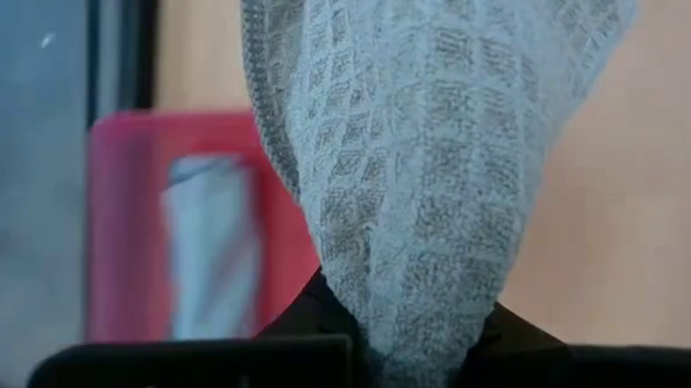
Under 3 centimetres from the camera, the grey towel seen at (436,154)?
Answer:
No
